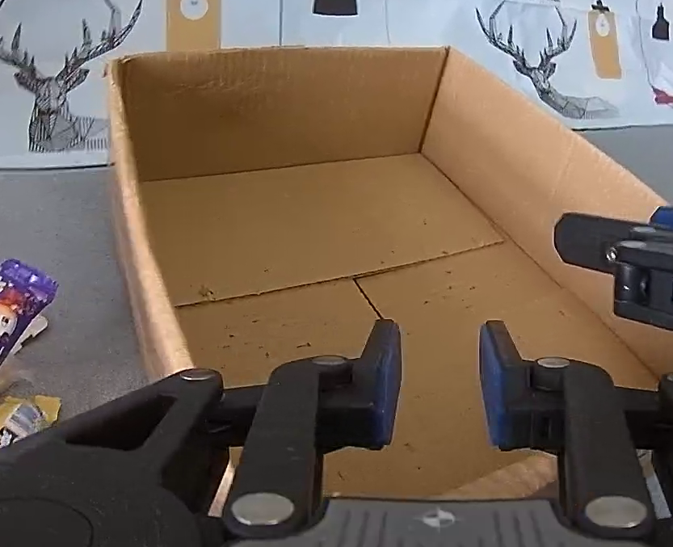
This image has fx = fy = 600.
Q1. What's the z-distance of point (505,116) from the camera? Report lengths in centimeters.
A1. 42.8 centimeters

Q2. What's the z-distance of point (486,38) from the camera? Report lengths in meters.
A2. 0.732 meters

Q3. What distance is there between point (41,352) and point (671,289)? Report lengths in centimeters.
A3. 34.1 centimeters

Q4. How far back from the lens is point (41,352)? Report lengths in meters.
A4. 0.340 meters

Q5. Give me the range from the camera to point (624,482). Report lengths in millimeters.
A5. 64 millimeters

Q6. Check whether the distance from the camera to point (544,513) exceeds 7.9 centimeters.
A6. no

